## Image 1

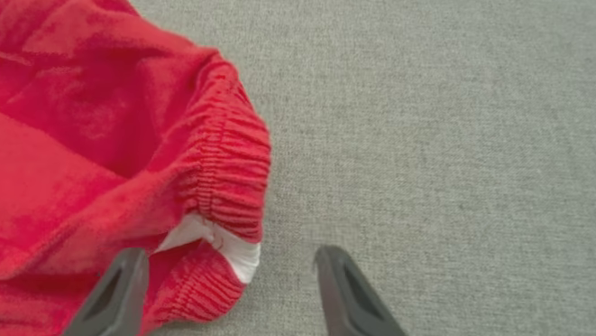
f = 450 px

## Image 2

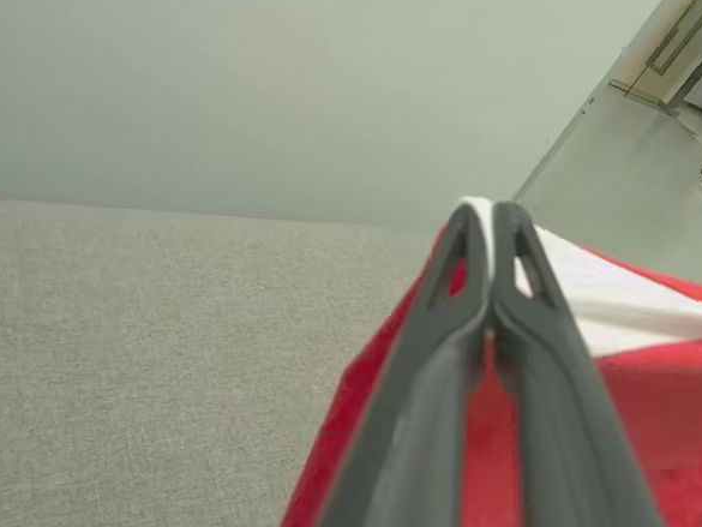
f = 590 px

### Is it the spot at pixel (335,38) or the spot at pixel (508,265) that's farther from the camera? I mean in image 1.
The spot at pixel (335,38).

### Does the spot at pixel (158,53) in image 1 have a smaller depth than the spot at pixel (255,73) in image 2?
Yes.

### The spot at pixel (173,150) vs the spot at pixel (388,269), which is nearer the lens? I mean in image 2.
The spot at pixel (388,269).

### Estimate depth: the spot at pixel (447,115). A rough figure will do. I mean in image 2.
About 85 cm.

